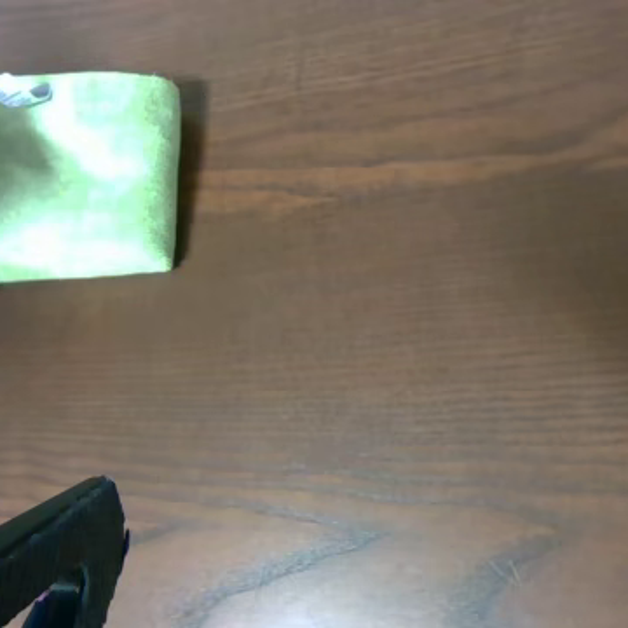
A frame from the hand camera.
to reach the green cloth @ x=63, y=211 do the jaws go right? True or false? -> False
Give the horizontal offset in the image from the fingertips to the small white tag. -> 23.2 centimetres to the left
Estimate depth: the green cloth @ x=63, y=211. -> 33.0 centimetres
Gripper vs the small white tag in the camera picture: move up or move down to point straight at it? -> Up
